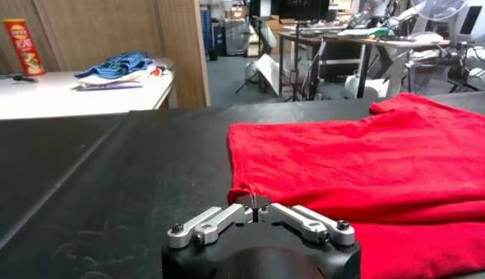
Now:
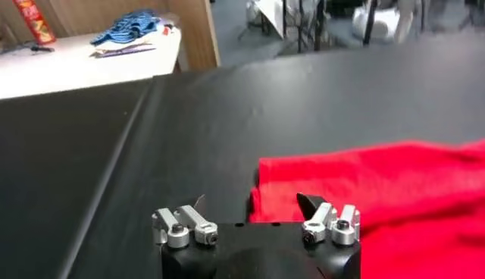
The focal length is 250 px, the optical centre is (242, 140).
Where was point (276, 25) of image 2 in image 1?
[272, 83]
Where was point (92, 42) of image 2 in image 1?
[76, 75]
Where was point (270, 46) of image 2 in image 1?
[266, 101]
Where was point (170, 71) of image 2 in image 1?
[152, 108]
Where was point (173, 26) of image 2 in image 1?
[166, 69]
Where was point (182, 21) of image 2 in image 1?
[176, 66]
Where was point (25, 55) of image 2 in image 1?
[6, 84]
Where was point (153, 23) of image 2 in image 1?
[144, 62]
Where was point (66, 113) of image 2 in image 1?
[16, 141]
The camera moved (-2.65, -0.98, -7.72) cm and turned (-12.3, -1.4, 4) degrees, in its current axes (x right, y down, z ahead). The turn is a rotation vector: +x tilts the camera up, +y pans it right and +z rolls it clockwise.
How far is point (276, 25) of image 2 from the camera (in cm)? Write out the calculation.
Match in image 1: (272, 83)
Lens distortion: small
With the camera's turn undone = (272, 83) rotated by (12.3, 1.4, -4) degrees = (274, 20)
Parallax in y = 20 − 25 = -5 px, too small to triangulate
Depth by eye ≈ 294.1 cm
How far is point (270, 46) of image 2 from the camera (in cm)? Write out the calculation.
Match in image 1: (266, 101)
Lens distortion: small
With the camera's turn undone = (266, 101) rotated by (12.3, 1.4, -4) degrees = (269, 41)
Parallax in y = 41 − 46 = -5 px, too small to triangulate
Depth by eye ≈ 287.3 cm
